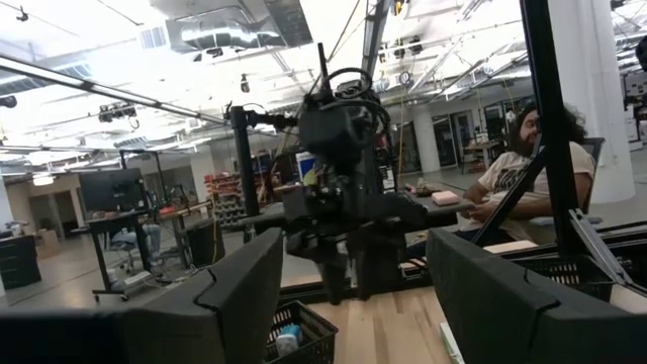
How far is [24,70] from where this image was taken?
10.668 feet

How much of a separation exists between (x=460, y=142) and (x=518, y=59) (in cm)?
137.1

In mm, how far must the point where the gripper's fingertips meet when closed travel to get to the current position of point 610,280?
547

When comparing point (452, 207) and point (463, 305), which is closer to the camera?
point (463, 305)

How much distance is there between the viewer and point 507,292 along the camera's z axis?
0.216ft

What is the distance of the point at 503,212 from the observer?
0.657 metres

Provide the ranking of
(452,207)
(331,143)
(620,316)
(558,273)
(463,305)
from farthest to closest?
(452,207)
(558,273)
(331,143)
(463,305)
(620,316)

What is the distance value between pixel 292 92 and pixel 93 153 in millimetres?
3102

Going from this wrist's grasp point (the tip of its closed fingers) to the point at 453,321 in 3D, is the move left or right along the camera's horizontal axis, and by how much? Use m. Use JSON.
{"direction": "right", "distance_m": 0.024}

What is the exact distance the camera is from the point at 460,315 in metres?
0.084

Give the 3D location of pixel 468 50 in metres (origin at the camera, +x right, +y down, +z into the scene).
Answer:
(1.949, -1.848, 4.456)

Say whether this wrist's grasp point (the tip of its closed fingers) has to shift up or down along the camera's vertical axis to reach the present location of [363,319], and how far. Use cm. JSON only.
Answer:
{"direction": "down", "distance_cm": 23.0}

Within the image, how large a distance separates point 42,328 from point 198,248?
188.35 inches

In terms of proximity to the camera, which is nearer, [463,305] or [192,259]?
[463,305]

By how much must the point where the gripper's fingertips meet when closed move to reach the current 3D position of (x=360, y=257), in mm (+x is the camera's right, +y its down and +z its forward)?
(26, 58, 241)

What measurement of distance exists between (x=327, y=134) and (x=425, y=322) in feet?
1.263

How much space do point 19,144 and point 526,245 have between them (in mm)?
6220

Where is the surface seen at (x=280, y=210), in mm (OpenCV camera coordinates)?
(-166, 94, 1188)

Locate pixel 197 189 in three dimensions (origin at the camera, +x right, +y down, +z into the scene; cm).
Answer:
(-194.1, 7.1, 492.7)

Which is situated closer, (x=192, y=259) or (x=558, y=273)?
(x=558, y=273)

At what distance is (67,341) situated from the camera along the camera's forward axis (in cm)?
3.5

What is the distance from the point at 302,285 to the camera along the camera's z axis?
30.85 inches

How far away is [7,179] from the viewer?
4.680 m

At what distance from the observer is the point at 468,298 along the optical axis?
8.0 cm

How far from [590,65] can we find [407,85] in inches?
84.61

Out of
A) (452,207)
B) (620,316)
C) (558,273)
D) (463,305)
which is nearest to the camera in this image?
(620,316)

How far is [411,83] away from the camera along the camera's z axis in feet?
14.884
